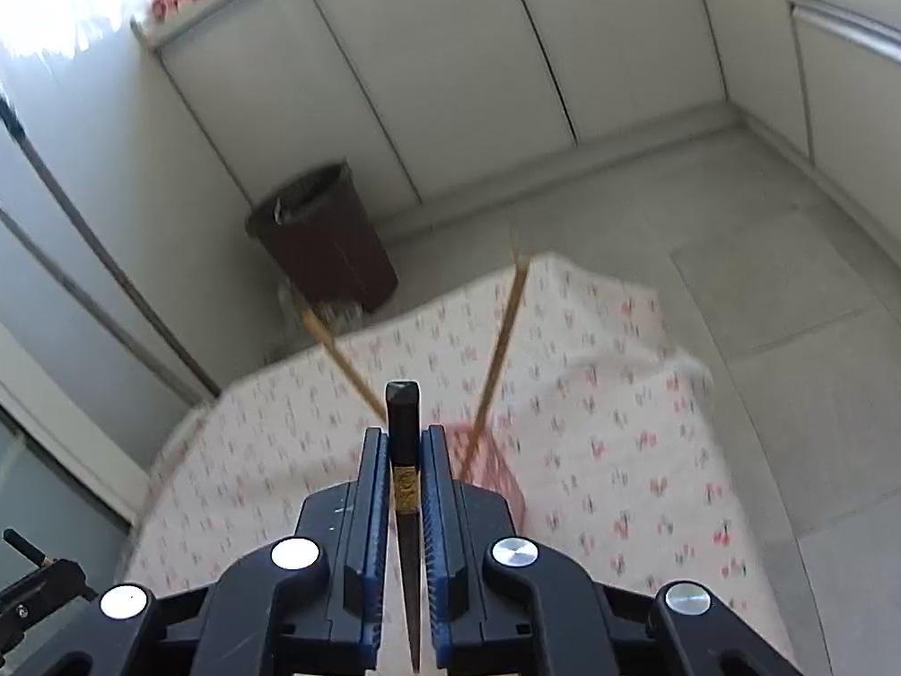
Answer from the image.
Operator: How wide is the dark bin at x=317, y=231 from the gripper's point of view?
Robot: Something like 21.3 centimetres.
